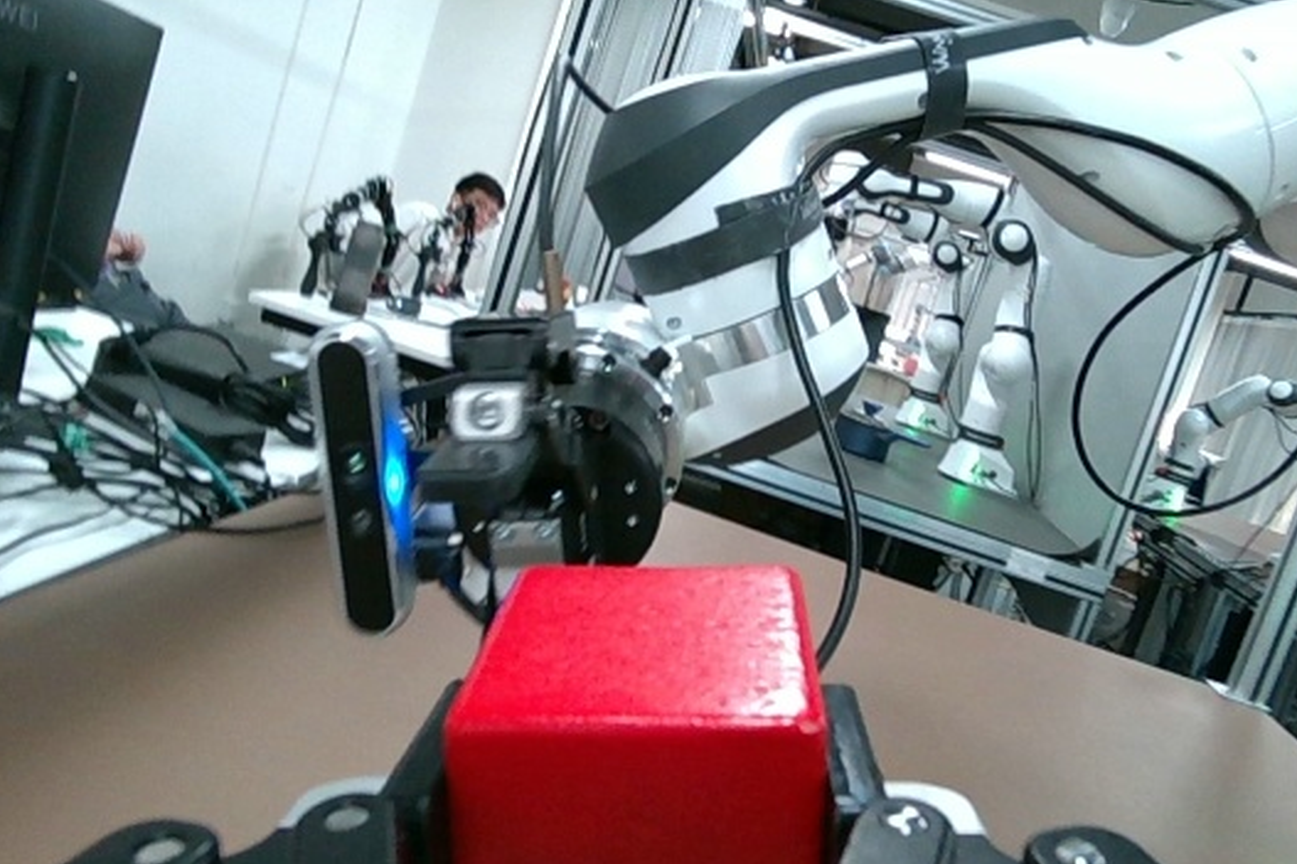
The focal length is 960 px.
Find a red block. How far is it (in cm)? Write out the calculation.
Location: (638, 724)
Endpoints: (446, 759), (825, 759)
Span in pixels = 825 − 446 = 379 px
True span ≈ 4.9 cm
Distance from the camera = focal length × true span / span in pixels = 960 × 4.9 / 379 = 12.4 cm
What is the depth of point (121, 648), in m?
0.61
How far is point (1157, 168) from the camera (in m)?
0.40
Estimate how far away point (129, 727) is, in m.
0.54
